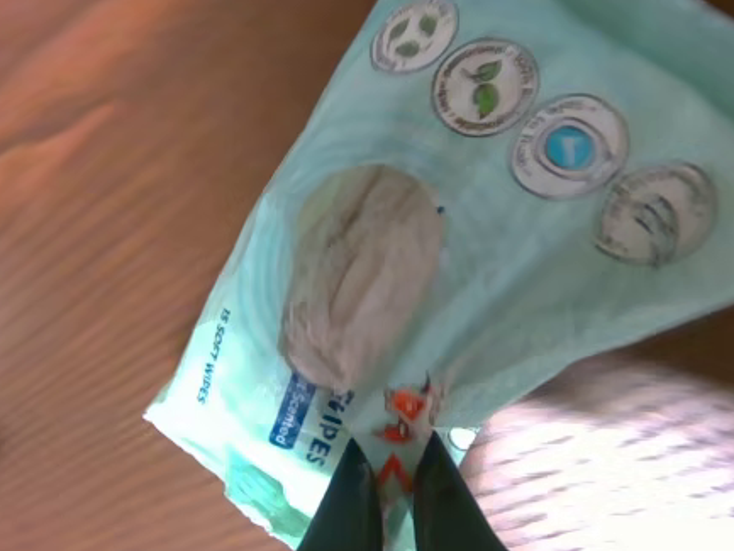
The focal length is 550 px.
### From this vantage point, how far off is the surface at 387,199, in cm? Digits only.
9.2

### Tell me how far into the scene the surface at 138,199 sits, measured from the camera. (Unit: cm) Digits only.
13.7

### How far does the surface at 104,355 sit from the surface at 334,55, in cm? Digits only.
10.2

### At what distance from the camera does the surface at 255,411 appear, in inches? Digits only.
4.2

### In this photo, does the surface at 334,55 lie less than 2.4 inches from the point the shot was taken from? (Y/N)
N

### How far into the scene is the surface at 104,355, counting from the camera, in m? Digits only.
0.152

